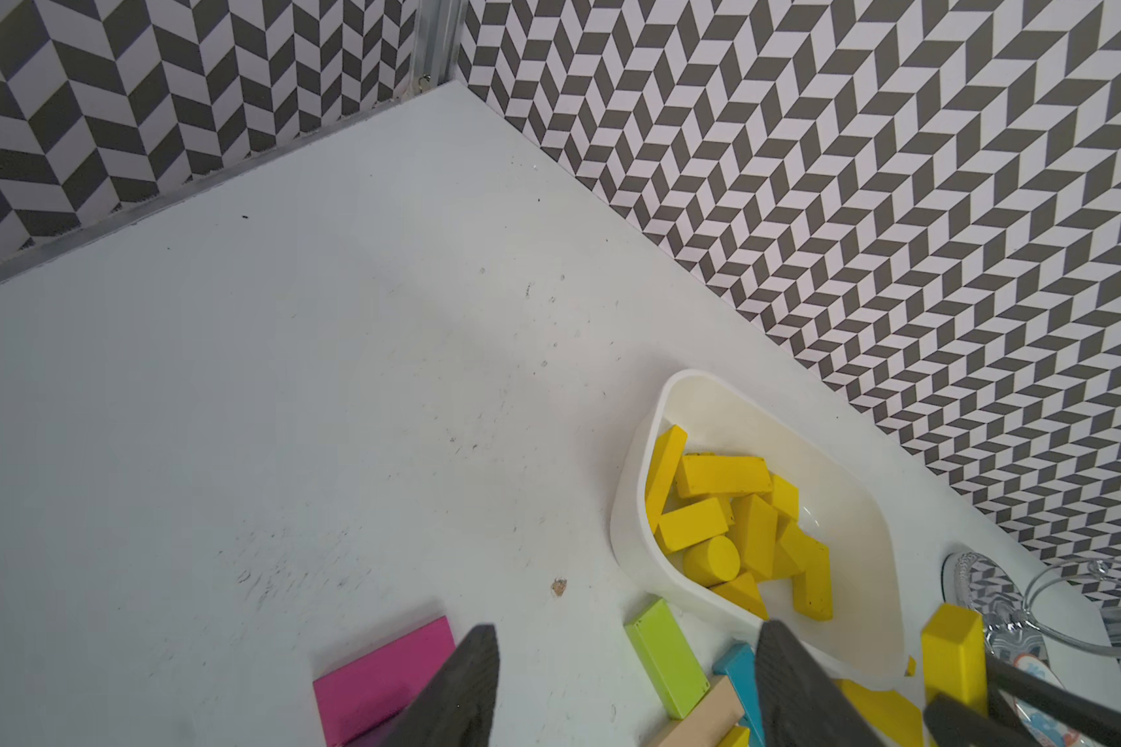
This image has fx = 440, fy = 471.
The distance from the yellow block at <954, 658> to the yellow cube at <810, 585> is 20.9cm.
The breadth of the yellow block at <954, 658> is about 2.5cm.
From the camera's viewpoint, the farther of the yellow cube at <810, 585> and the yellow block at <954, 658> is the yellow cube.
